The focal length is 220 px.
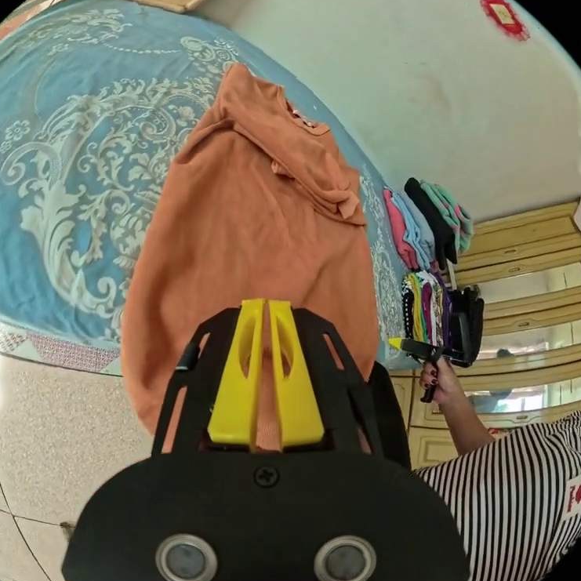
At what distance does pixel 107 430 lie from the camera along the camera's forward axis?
0.493m

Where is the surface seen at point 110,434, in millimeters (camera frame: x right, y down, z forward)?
(-629, 508, 499)

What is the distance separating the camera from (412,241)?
3.454 feet

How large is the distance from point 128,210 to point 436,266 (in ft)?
5.215

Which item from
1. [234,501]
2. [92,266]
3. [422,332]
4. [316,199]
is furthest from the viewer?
[422,332]

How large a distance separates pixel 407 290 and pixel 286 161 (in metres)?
0.918

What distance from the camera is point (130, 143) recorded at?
9.06 inches

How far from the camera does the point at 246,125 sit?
367 millimetres

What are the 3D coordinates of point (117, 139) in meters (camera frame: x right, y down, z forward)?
(-0.243, -0.230, 0.214)

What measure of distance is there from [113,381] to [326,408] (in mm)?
852

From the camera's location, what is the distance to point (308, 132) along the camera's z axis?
2.095ft

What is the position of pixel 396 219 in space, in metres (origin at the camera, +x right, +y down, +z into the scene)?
(0.596, -0.402, 1.134)

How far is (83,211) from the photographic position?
6.92 inches

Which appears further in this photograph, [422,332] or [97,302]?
[422,332]

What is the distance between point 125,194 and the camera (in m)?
0.221

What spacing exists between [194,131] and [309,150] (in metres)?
0.315

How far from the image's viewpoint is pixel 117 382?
0.577 metres

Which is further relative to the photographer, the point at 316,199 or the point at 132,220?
the point at 316,199

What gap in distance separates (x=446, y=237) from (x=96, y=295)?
4.342 ft

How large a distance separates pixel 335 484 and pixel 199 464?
36 millimetres

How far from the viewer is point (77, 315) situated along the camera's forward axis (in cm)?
16.7

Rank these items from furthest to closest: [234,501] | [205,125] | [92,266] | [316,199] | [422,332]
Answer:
[422,332] → [316,199] → [205,125] → [92,266] → [234,501]

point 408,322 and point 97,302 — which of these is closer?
point 97,302
